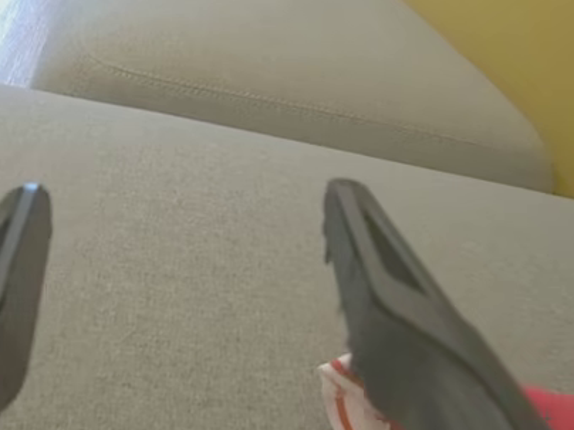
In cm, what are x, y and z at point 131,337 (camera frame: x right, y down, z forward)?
(-6.4, 5.0, 28.7)

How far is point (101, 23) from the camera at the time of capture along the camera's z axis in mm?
693

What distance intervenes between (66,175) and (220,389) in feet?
0.521

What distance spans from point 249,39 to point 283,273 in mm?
428

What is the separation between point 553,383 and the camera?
34.8 centimetres

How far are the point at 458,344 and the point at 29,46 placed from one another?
1.515 meters

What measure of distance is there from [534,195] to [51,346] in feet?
1.338

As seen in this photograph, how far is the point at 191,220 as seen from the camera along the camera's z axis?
1.211 feet

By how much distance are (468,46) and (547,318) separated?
755 mm

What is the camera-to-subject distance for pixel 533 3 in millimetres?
947

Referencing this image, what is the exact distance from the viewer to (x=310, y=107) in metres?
0.690

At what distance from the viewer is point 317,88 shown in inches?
27.78

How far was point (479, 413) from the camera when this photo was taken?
74 millimetres

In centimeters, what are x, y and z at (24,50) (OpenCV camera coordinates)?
(-55.7, -35.0, 139.6)

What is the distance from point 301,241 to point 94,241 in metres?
0.113

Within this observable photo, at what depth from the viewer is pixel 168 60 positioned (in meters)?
0.659

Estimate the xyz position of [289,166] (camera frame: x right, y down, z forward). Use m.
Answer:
(0.001, -0.033, 0.471)

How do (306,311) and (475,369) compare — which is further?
(306,311)

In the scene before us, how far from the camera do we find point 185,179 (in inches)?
16.04
